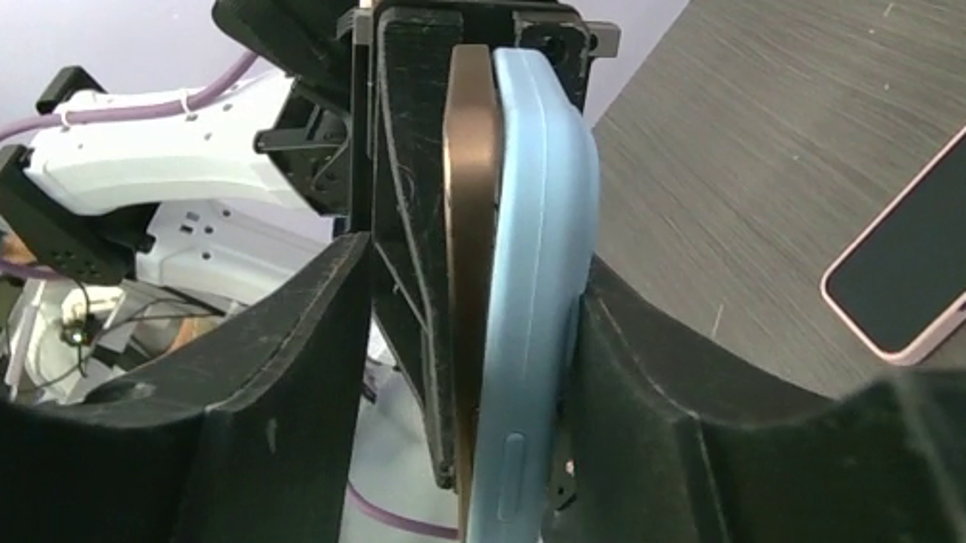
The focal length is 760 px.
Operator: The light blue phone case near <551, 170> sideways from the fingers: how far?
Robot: Right by 14 millimetres
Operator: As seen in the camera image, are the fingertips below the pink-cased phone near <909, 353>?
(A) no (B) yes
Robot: A
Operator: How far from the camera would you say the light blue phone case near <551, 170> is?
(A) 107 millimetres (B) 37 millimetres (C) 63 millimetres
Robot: A
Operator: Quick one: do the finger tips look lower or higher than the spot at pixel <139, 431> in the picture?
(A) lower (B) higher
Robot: B
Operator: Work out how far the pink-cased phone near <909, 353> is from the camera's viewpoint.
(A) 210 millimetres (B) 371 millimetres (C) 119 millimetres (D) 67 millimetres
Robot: B
